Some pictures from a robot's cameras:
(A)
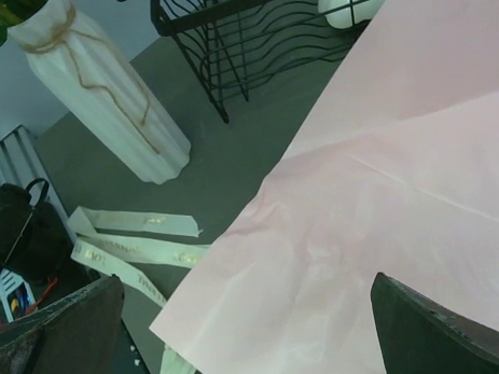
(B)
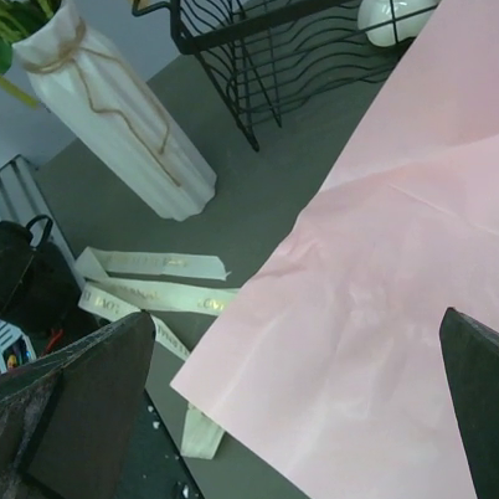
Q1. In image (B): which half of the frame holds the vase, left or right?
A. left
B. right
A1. A

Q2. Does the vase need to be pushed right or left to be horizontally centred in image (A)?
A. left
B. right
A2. B

